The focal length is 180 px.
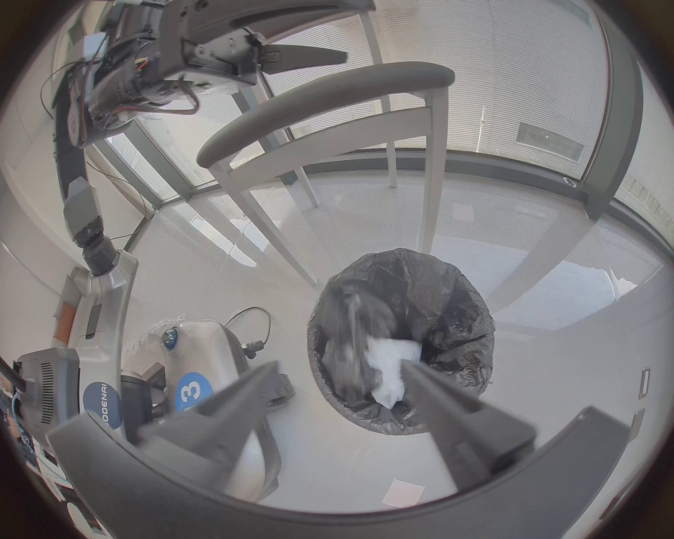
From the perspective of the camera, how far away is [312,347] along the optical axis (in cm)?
21.2

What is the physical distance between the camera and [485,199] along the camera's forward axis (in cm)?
51.3

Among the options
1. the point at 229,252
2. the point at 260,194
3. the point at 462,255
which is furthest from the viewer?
the point at 260,194

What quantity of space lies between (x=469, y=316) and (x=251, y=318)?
0.593 metres

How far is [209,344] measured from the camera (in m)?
0.276

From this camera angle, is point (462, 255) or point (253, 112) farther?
point (462, 255)

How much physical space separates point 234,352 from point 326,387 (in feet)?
0.676

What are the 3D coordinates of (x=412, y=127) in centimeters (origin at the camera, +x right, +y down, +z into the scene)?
(10.3, -19.5, 19.9)

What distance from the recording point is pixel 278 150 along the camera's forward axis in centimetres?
21.8

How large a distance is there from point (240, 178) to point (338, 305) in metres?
0.244

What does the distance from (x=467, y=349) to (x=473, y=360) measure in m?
0.015

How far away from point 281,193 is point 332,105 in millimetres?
826

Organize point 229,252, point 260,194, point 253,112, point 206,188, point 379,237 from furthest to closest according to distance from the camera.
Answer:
point 206,188 > point 260,194 > point 229,252 > point 379,237 > point 253,112

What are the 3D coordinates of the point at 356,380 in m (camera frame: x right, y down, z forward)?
(0.023, 0.138, 0.204)

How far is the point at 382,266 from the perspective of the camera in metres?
0.245

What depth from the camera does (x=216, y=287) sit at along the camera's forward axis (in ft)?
2.256

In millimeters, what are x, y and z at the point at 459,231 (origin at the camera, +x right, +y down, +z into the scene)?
(379, -118, 493)

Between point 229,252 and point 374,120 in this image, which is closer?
point 374,120

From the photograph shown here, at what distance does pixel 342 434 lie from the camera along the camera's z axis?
33.1cm

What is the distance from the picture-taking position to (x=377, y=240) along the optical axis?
1.868ft

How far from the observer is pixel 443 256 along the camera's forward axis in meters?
0.474

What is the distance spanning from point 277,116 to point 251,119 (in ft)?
0.125

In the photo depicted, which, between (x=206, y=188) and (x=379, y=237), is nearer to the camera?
(x=379, y=237)
